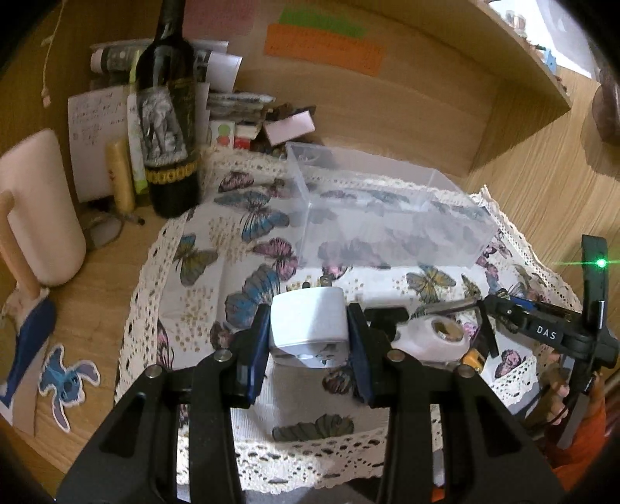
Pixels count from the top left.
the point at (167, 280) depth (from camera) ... 18.1cm
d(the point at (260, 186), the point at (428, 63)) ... 40.6cm
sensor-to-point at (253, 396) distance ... 6.3cm
